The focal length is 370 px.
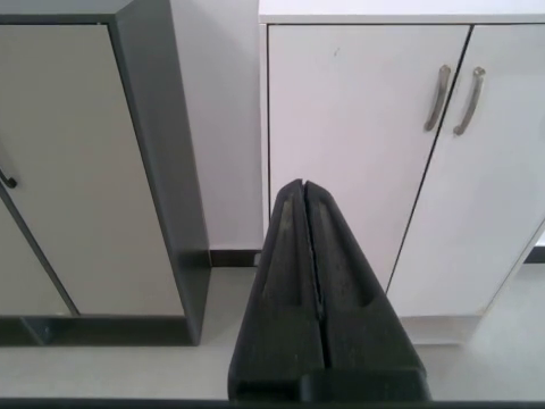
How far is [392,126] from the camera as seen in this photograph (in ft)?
1.74

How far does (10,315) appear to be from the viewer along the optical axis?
832 millimetres

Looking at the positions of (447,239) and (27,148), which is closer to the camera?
(27,148)

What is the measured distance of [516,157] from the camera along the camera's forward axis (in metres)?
0.56

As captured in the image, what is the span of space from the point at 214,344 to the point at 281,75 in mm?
714

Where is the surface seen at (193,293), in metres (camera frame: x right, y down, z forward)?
(-0.186, 0.208, 0.873)

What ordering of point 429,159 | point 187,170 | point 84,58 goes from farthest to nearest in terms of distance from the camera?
point 187,170 → point 429,159 → point 84,58

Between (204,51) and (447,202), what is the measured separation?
0.53m

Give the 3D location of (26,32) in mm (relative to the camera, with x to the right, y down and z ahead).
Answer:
(-291, -203, 445)

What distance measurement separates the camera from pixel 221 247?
1.09m

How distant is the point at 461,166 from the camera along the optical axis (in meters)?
0.57

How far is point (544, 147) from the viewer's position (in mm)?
552

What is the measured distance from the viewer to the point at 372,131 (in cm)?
53.4

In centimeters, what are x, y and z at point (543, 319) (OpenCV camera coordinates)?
(72.0, 30.7, 99.2)

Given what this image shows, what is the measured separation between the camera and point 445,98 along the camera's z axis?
504mm

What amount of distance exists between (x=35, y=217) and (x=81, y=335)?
427 millimetres

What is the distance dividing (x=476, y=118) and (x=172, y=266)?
22.36 inches

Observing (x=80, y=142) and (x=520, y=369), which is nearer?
(x=80, y=142)

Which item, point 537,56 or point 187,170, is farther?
point 187,170

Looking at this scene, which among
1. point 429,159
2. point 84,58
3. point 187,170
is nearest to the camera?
point 84,58

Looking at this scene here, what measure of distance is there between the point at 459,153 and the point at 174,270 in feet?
1.77

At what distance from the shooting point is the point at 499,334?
0.96m

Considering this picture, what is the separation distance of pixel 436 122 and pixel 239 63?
402 mm
